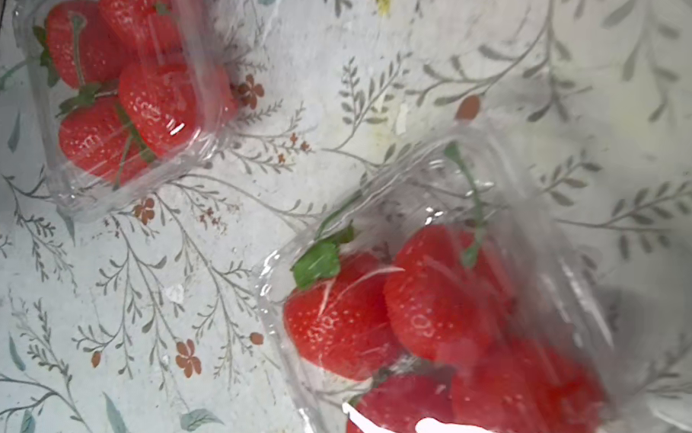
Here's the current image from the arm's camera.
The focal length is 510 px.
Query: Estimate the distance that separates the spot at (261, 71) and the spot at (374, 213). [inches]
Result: The distance is about 3.2 inches.
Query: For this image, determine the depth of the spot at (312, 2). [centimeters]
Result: About 21.3 centimeters from the camera.
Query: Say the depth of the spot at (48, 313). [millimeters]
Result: 336 millimeters or so.
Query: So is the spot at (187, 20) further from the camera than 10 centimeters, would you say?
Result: yep
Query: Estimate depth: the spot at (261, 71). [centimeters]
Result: 23.0 centimeters from the camera.
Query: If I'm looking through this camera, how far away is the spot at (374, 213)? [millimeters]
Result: I'd estimate 194 millimeters.
